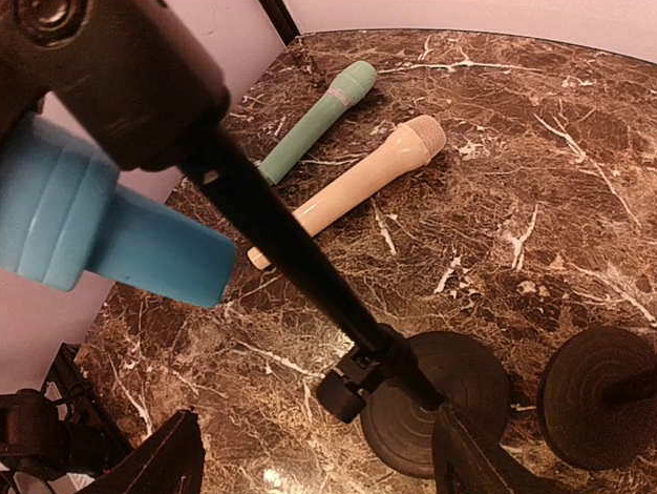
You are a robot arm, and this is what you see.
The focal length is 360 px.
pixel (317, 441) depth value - 10.6 in
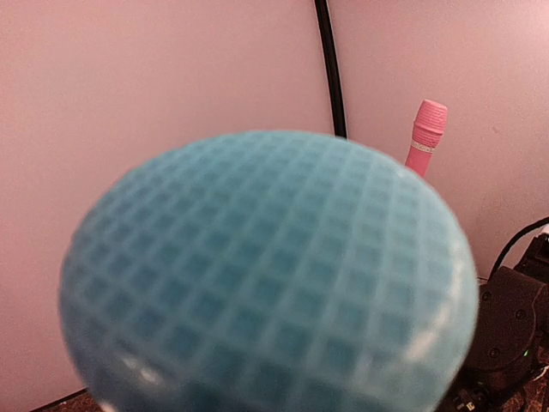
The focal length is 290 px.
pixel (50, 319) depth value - 17.5 in
